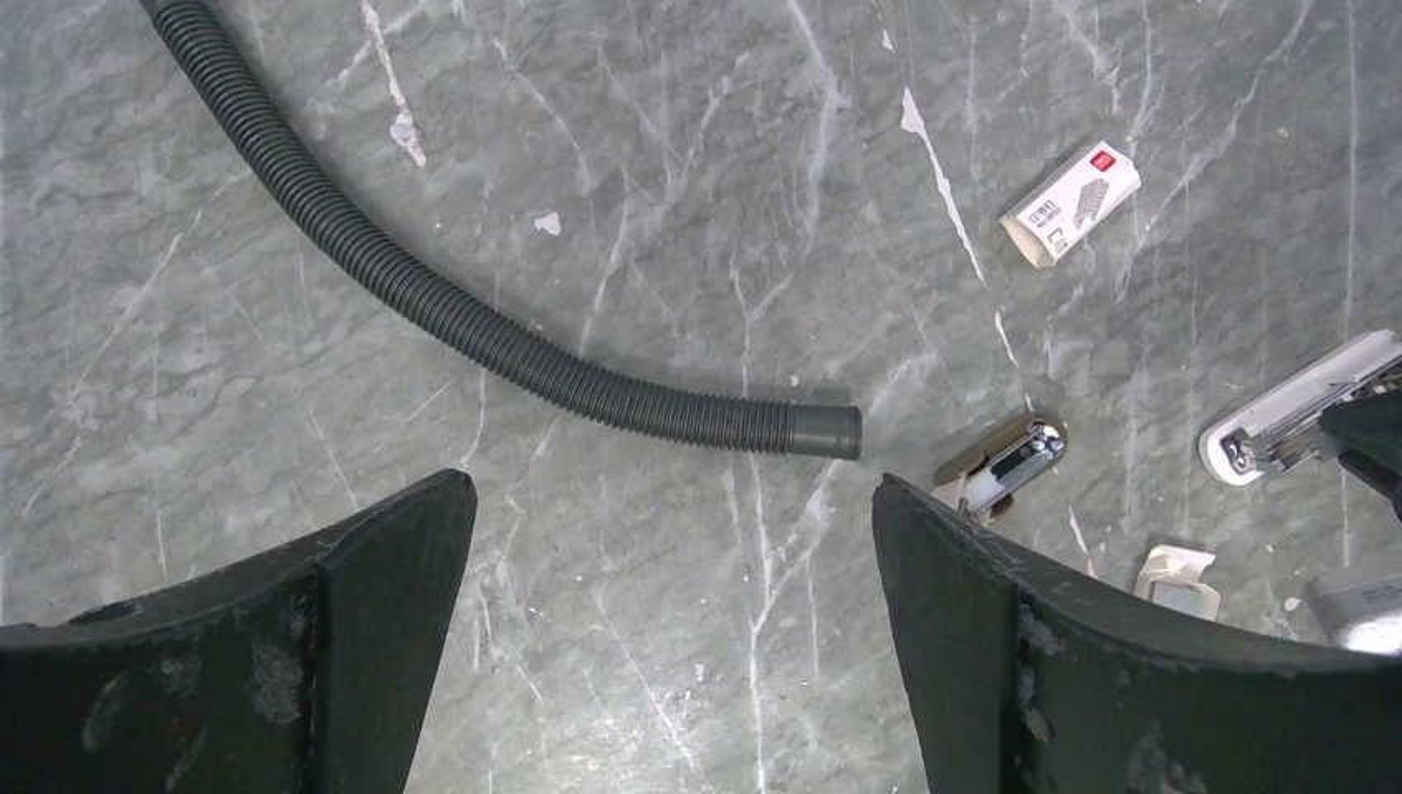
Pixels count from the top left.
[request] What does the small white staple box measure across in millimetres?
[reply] Roughly 30 millimetres.
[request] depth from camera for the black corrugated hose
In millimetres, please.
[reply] 315 millimetres from the camera.
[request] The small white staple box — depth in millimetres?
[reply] Depth: 316 millimetres.
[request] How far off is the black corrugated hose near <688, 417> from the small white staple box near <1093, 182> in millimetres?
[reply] Somewhere around 209 millimetres.
